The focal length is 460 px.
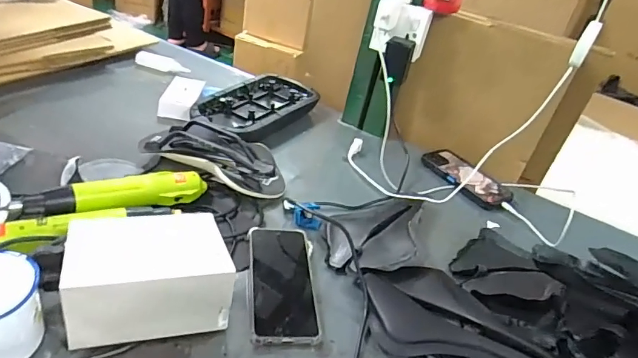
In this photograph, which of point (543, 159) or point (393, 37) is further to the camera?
point (543, 159)

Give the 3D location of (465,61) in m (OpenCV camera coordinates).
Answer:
(0.276, -0.223, 0.872)

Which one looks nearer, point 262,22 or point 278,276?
point 278,276

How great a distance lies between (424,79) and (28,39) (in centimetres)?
80.5

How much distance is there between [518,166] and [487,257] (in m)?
0.332

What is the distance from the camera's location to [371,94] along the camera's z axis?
3.063 ft

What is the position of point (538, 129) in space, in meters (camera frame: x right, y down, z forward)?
(0.407, -0.093, 0.868)

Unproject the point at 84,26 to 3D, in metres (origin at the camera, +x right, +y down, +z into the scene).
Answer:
(-0.532, -0.347, 1.001)

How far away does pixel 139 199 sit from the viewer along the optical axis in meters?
0.588

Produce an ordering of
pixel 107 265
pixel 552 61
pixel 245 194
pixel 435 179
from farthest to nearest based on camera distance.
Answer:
1. pixel 435 179
2. pixel 552 61
3. pixel 245 194
4. pixel 107 265

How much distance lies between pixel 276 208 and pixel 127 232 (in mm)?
268

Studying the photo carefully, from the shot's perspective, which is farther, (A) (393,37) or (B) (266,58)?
(B) (266,58)

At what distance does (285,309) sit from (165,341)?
133mm

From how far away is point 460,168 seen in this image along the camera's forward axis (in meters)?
0.880

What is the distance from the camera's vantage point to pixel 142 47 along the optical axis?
41.41 inches

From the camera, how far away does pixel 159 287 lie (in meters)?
0.445

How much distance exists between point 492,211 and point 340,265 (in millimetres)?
354

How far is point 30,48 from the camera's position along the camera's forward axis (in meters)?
0.865

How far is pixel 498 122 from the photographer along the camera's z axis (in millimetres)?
870

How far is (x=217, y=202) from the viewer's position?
66.4cm

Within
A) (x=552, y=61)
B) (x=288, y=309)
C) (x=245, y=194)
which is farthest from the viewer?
(x=552, y=61)

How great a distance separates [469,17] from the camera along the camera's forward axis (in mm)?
835

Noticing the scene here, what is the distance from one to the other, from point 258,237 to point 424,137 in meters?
0.504
